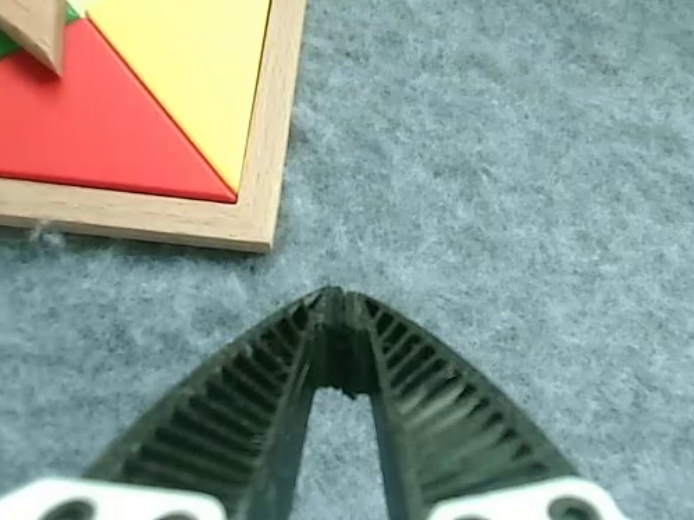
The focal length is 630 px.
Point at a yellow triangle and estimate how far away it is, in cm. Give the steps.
Location: (188, 29)
Edges: (98, 27), (260, 53)
Size in pixels = √((260 - 98)² + (53 - 27)²) = 164 px
True size ≈ 4.4 cm
Distance = focal length × true size / size in pixels = 630 × 4.4 / 164 = 16.9 cm
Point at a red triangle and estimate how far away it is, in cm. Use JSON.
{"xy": [82, 130], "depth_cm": 16.0}
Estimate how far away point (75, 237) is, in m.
0.16
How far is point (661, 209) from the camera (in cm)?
19.1
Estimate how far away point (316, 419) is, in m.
0.15
